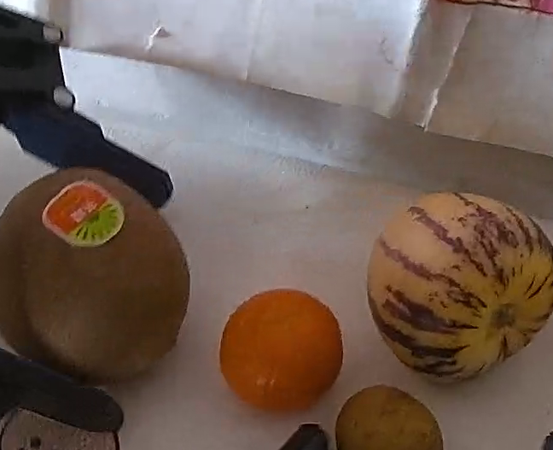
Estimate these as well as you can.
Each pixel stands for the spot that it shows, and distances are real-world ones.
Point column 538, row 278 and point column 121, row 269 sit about 108 mm from each other.
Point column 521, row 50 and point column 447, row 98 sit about 29 mm from each other.
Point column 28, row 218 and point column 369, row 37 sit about 112 mm from each other.
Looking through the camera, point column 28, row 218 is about 163 mm away.
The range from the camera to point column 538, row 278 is 156 mm.
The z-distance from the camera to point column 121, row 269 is 160 mm.
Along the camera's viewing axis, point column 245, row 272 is 208 mm out.
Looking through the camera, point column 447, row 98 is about 193 mm away.
